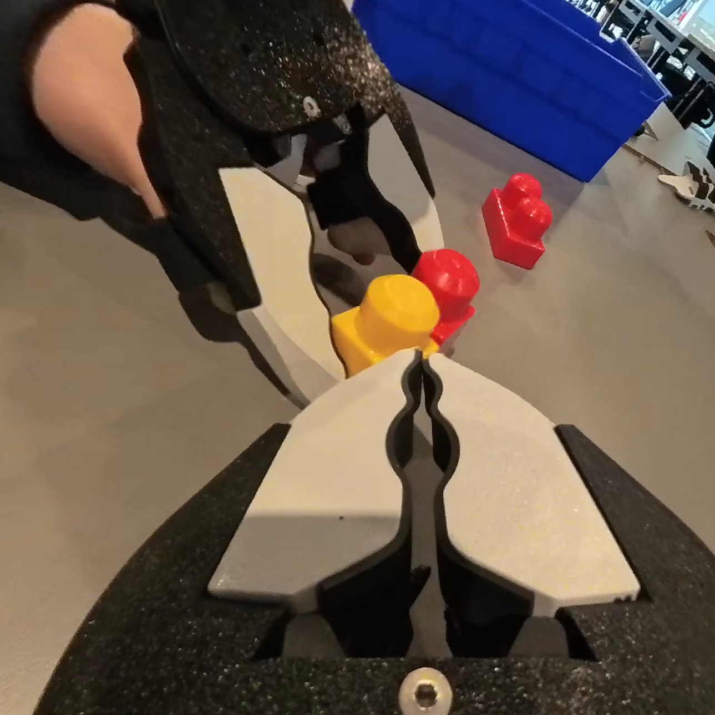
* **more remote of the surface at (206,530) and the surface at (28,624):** the surface at (28,624)
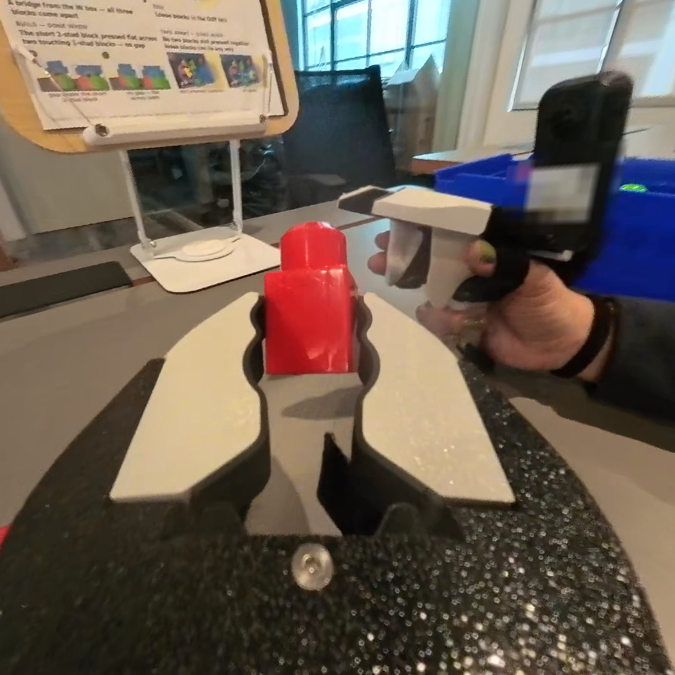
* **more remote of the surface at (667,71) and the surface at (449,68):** the surface at (449,68)
